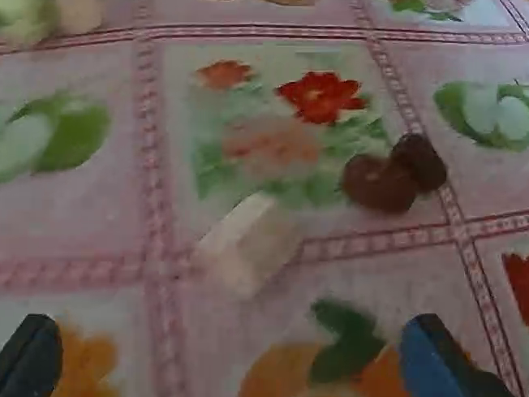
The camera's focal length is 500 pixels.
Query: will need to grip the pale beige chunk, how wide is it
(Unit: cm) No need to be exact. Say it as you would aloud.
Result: three centimetres
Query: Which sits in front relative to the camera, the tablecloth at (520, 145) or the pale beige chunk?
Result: the pale beige chunk
